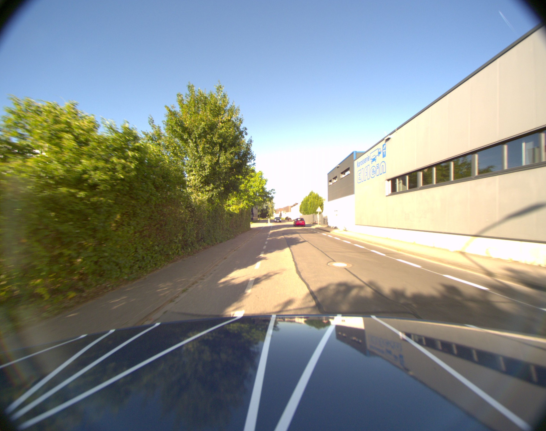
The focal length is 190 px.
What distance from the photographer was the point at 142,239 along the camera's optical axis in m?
5.42

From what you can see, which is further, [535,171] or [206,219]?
[206,219]

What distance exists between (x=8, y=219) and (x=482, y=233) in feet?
41.4

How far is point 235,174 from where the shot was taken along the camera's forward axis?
11049 millimetres

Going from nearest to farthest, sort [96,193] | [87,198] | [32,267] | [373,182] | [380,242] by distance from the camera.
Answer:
[32,267] → [87,198] → [96,193] → [380,242] → [373,182]

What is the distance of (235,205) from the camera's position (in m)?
22.7

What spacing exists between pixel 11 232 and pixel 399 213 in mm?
15307

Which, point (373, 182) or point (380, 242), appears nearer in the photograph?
point (380, 242)

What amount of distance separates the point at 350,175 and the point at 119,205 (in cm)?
2144

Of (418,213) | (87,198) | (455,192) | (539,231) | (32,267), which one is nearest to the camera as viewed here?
(32,267)

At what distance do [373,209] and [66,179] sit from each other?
17020mm

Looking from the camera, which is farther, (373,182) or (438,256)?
(373,182)

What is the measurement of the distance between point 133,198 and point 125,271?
1840 mm

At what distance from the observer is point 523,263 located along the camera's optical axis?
6146mm

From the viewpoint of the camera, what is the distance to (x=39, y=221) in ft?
10.1

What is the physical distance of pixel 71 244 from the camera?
362 centimetres

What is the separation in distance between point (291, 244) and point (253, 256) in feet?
13.9

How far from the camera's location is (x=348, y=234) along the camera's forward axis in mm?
20201

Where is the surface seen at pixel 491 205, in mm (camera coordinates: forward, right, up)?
(7049, 8031, 377)

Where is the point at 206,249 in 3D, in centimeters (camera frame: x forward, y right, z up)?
(1017, -351, -178)

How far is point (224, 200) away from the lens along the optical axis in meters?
13.1

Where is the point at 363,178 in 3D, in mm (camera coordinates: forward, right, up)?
(17532, 8237, 3358)

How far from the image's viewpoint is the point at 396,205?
41.8 ft
